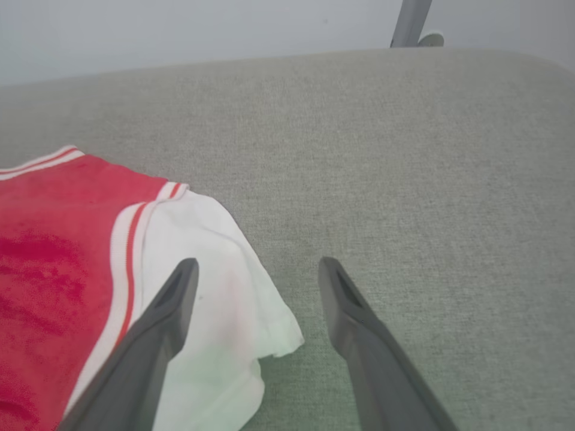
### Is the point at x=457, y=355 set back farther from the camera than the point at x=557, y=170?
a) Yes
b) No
b)

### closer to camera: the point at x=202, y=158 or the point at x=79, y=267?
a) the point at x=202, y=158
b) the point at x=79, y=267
b)

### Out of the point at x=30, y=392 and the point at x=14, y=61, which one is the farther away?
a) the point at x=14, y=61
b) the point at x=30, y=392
a)

